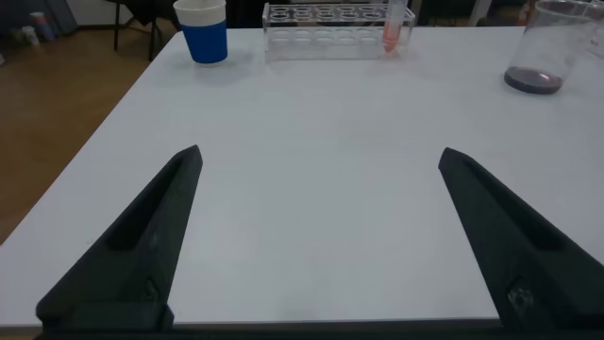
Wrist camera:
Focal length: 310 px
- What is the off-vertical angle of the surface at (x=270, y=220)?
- 90°.
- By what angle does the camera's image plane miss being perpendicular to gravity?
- 47°.
